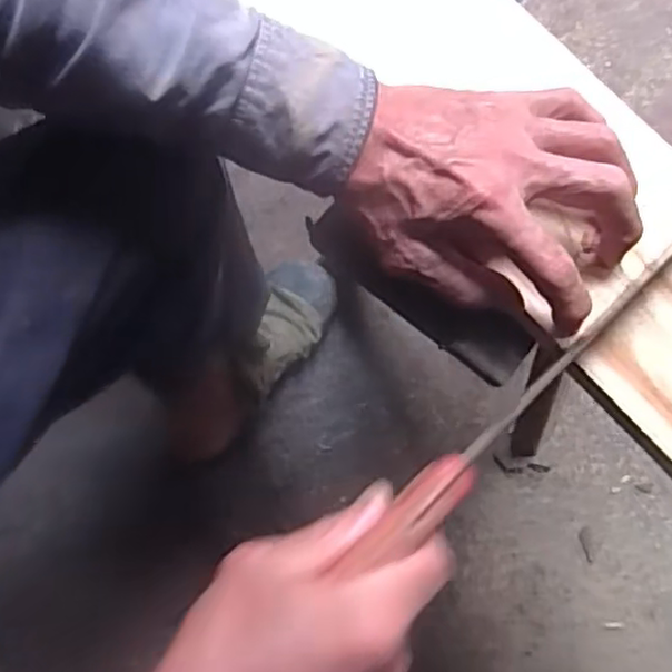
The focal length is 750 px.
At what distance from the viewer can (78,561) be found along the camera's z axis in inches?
32.31

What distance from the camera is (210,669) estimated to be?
288mm

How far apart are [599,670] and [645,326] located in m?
0.569

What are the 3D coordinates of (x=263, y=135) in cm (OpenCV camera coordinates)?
(-3.3, -9.2, 33.4)

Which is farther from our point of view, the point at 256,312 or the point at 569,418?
the point at 569,418

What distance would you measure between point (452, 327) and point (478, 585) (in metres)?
0.510

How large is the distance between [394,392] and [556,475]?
0.203m

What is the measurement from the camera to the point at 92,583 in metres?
0.816

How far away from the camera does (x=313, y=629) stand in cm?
29.0

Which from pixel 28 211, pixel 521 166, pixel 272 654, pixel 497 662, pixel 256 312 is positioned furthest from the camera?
pixel 497 662

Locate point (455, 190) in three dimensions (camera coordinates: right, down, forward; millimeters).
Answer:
(54, -66, 329)

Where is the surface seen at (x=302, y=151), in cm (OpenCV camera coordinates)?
(-1.5, -8.6, 34.0)

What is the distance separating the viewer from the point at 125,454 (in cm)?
85.0

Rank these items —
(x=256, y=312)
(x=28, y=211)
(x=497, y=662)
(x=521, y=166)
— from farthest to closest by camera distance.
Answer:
1. (x=497, y=662)
2. (x=256, y=312)
3. (x=28, y=211)
4. (x=521, y=166)

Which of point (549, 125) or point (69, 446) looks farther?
point (69, 446)

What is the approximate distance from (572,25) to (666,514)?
59.2cm

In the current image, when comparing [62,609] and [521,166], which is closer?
[521,166]

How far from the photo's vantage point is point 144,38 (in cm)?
29.8

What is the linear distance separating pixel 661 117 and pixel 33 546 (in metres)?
0.733

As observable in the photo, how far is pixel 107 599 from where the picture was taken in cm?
81.1

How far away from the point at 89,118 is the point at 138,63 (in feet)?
0.151

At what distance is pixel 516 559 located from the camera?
32.26 inches

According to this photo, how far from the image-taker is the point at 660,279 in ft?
1.233
